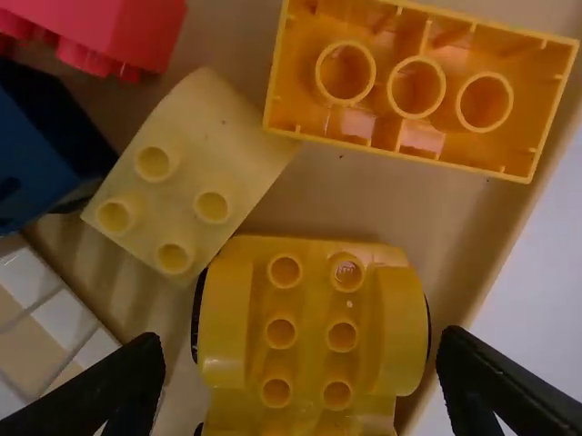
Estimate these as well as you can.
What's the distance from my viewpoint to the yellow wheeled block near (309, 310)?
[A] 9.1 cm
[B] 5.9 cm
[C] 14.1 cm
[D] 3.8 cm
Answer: A
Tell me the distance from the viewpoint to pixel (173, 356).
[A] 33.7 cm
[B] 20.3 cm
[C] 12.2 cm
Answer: C
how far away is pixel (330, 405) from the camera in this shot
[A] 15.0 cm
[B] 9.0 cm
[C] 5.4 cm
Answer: B
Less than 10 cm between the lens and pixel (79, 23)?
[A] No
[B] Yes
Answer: B
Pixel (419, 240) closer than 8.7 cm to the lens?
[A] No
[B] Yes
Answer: A
